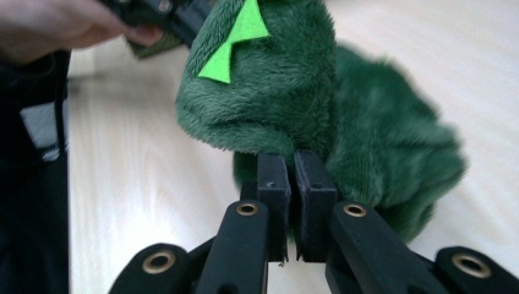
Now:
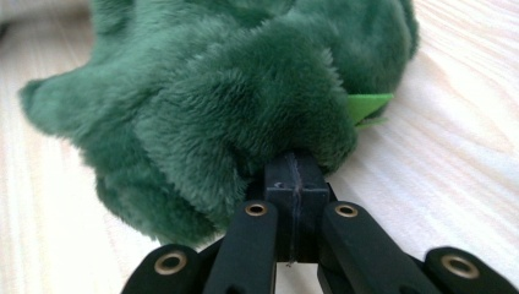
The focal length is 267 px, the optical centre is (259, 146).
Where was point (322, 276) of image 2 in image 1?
on the gripper
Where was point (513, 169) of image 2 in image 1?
[499, 254]
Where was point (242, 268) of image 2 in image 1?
on the gripper
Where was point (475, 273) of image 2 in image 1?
on the gripper
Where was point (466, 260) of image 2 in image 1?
on the gripper
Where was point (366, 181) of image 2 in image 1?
hidden
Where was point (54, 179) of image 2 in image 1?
[135, 211]
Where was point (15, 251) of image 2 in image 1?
[102, 266]
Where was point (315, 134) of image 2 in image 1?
moved
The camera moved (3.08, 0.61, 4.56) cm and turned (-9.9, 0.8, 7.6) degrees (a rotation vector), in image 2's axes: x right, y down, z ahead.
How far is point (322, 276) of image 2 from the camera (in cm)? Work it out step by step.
In image 1: it moves with the camera, so can't triangulate
Depth ≈ 7.2 cm
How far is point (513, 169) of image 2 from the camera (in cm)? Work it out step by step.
In image 1: (499, 254)
Lens distortion: small
Without the rotation = (499, 254) rotated by (9.9, -0.8, -7.6) degrees = (491, 173)
Shift in x = 491 - 513 = -22 px
Pixels from centre = 491 - 259 = 232 px
Depth = (focal length × move right - pixels from centre × move ahead) / shift = (267 × 3.08 - 232 × 4.56) / (-22) = (822.36 - 1057.92) / (-22) = -235.56 / (-22) = 10.7 cm
